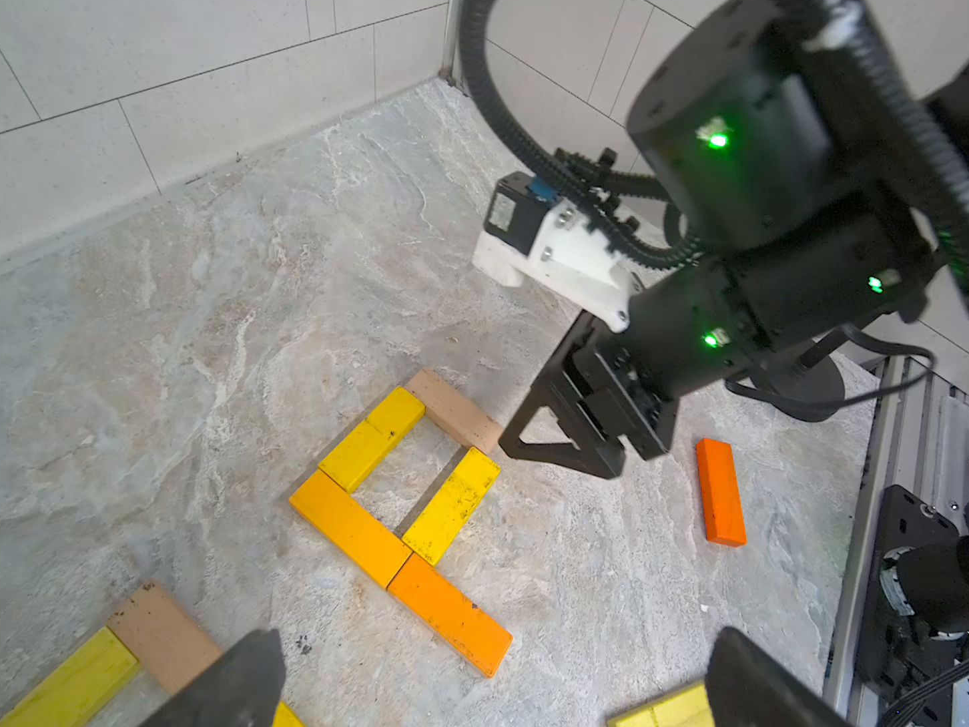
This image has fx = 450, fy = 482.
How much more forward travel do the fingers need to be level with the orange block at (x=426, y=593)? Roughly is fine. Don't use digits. one hundred forty-seven millimetres
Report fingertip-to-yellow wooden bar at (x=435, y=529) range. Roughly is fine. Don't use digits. two hundred thirty-five millimetres
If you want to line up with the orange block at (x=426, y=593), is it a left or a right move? left
